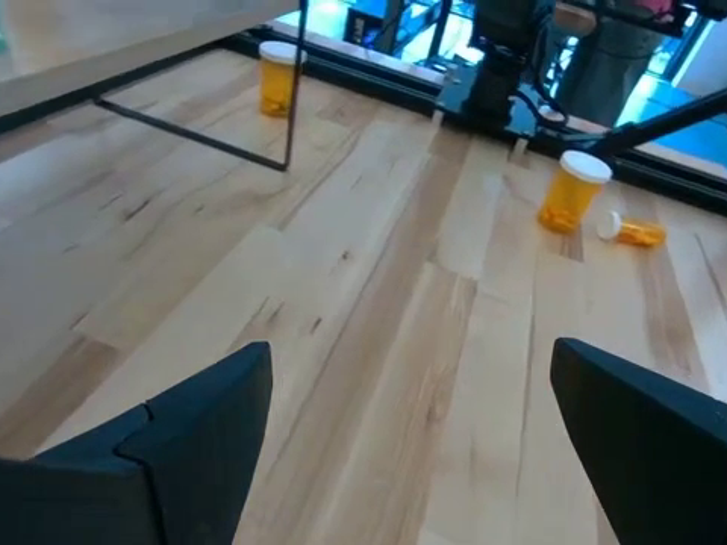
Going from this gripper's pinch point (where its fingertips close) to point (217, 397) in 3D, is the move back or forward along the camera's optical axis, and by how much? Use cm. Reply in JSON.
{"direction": "back", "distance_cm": 3.2}

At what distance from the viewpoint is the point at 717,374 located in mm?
357

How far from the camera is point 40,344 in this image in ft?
0.853

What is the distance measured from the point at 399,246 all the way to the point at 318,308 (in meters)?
0.102

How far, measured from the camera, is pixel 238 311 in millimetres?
307

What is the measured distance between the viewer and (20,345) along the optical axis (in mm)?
257

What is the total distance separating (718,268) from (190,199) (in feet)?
1.634

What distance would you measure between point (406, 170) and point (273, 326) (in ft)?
0.835

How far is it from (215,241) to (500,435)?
230mm

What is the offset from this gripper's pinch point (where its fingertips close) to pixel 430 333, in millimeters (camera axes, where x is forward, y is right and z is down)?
(218, 34, 21)

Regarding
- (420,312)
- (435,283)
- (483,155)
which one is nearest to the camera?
(420,312)

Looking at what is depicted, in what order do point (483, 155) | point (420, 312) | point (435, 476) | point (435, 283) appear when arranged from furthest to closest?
point (483, 155)
point (435, 283)
point (420, 312)
point (435, 476)

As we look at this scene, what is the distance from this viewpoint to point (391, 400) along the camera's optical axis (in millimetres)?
280

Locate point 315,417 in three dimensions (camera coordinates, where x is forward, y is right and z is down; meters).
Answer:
(0.262, -0.026, 0.077)

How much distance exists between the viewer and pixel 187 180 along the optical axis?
40.2 cm

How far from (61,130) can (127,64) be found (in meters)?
0.251

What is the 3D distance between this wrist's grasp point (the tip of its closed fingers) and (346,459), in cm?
15.8

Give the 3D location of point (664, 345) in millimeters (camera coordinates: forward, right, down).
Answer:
(368, 229, 56)

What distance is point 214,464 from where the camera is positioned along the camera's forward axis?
0.076 meters

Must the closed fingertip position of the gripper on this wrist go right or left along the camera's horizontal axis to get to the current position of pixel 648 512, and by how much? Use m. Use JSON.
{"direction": "right", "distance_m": 0.033}

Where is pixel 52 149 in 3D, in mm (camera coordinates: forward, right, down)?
(397, -252, -100)

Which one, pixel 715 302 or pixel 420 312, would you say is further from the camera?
pixel 715 302

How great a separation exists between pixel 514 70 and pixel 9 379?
0.563 metres

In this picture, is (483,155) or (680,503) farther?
(483,155)

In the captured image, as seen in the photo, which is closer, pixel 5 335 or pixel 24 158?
pixel 5 335

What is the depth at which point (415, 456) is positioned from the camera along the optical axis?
0.839 feet

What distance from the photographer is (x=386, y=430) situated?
0.264 metres
